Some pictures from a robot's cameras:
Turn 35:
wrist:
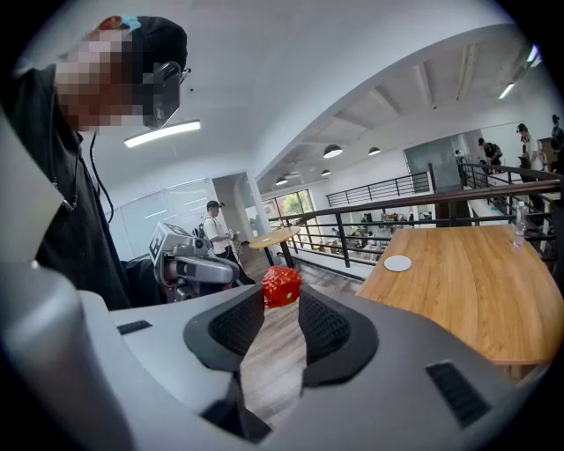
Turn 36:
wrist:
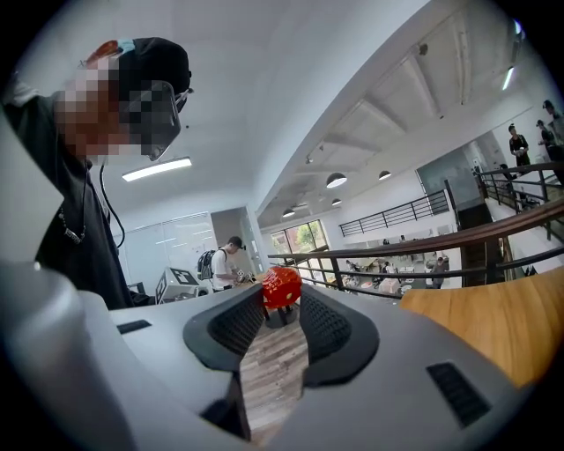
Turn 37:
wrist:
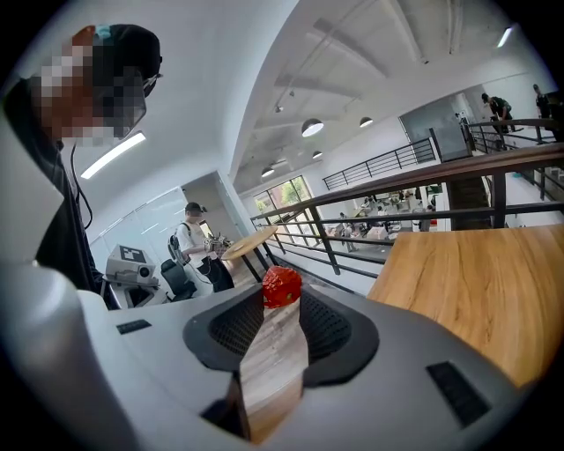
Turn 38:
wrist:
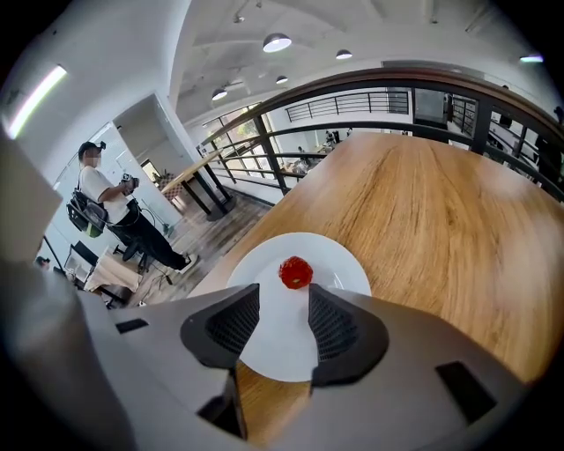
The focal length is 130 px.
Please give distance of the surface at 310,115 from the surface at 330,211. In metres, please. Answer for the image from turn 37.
around 4.27 m
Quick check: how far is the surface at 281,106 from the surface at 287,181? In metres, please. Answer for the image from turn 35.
around 3.87 m
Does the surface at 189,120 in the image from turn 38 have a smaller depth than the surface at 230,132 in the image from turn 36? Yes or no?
no
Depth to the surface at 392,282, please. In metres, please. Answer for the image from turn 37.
around 0.32 m
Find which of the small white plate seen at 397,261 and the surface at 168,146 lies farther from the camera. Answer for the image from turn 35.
the surface at 168,146
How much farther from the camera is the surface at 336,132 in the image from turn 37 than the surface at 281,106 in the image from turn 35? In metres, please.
3.10 m
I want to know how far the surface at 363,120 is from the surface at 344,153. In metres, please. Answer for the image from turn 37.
around 2.11 m
